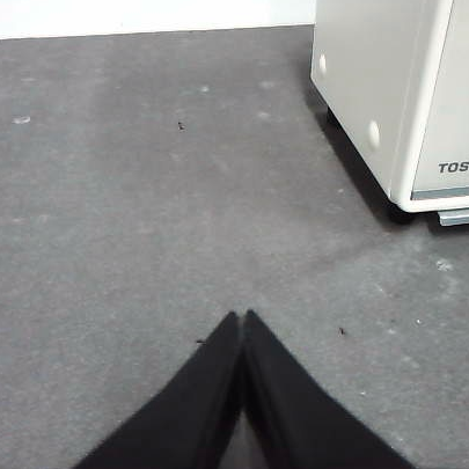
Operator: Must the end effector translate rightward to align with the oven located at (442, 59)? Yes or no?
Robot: yes
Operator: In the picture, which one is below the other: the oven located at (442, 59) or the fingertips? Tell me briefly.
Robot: In the picture, the fingertips are below the oven located at (442, 59).
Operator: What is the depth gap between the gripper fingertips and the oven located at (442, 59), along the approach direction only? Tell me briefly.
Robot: Roughly 17.1 cm.
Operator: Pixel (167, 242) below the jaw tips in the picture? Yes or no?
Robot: No.
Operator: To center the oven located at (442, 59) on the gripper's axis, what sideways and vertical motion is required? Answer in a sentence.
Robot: You'd move 10.0 cm to the right and 4.3 cm up.
